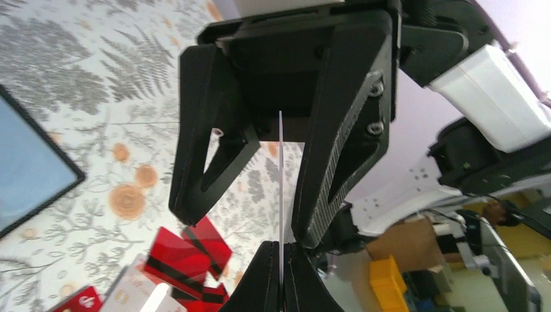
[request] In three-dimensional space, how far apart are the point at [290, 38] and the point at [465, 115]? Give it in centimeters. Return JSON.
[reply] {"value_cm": 23}
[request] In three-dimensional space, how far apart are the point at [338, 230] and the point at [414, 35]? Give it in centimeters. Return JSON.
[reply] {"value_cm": 44}
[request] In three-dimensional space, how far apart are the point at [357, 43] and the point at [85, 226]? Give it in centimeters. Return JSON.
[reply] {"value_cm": 28}
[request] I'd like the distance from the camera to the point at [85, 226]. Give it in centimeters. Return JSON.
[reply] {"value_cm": 26}
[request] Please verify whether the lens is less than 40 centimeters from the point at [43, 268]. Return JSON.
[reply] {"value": true}
